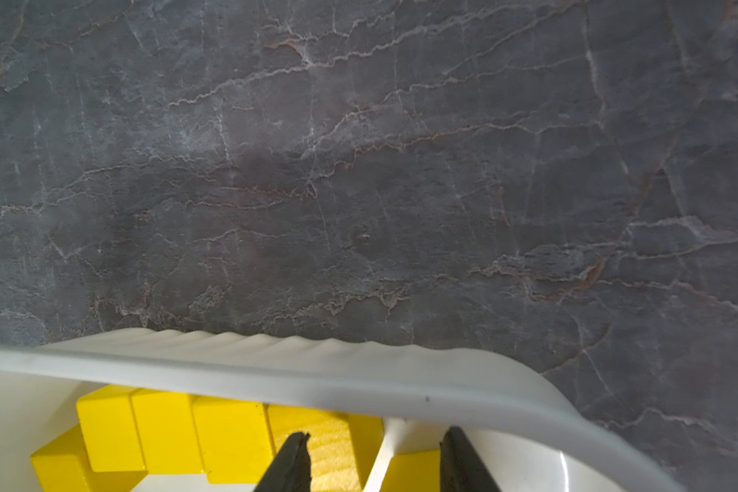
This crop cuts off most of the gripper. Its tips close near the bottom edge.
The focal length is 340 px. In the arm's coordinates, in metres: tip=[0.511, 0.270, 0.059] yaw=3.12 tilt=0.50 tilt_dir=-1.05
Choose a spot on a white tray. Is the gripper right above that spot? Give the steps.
White tray: pixel (314, 381)
Going straight down, the gripper lands at: (402, 396)
Offset right in the image ≈ -0.006 m
Offset up in the image ≈ 0.029 m
Image right, in the arm's axes = (cos(yaw), sin(yaw)) = (cos(3.12), sin(3.12)) = (-1.000, 0.022)
Image up, in the arm's axes = (-sin(yaw), cos(yaw)) = (-0.022, -1.000)
Move = offset right · image right + offset up · image up = -0.006 · (-1.000, 0.022) + 0.029 · (-0.022, -1.000) = (0.005, -0.029) m
Target = tip + move = (0.511, 0.270) + (0.005, -0.029) = (0.516, 0.241) m
Distance to move = √(0.005² + (-0.029)²) = 0.029 m
Lined up (within 0.02 m)? 0.029 ≥ 0.02, so no
